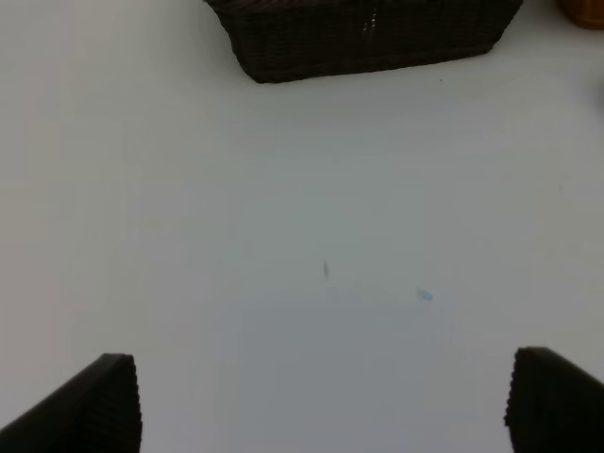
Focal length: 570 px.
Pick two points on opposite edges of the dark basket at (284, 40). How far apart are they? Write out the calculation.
Real size ≈ 24.6 cm
Opposite edges: (231, 41), (496, 41)
Apparent size = 496 - 231 = 265 px
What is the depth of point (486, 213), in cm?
44.5
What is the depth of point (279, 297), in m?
0.401
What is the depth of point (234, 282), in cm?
40.8
